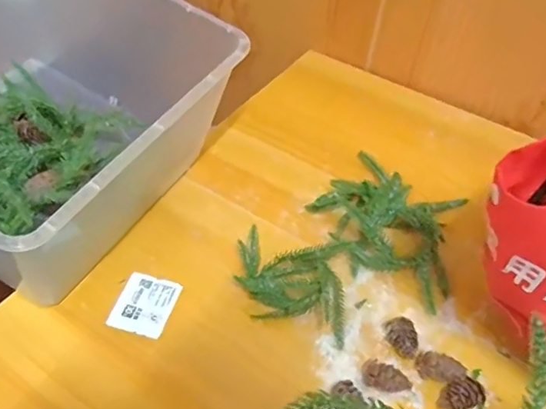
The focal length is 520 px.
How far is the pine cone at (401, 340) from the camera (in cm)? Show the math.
Opposite edges: (401, 316), (401, 357)
Real size ≈ 3.4 cm
Apparent size = 357 − 316 = 41 px
Distance from the camera = focal length × real size / apparent size = 520 × 3.4 / 41 = 43.1 cm
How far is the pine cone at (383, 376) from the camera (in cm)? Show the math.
Opposite edges: (361, 369), (412, 386)
Real size ≈ 4.2 cm
Apparent size = √((412 − 361)² + (386 − 369)²) = 54 px
Distance from the camera = focal length × real size / apparent size = 520 × 4.2 / 54 = 40.4 cm
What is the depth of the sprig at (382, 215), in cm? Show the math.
Opposite edges: (305, 207), (448, 281)
Real size ≈ 15.4 cm
Apparent size = √((448 − 305)² + (281 − 207)²) = 161 px
Distance from the camera = focal length × real size / apparent size = 520 × 15.4 / 161 = 49.7 cm
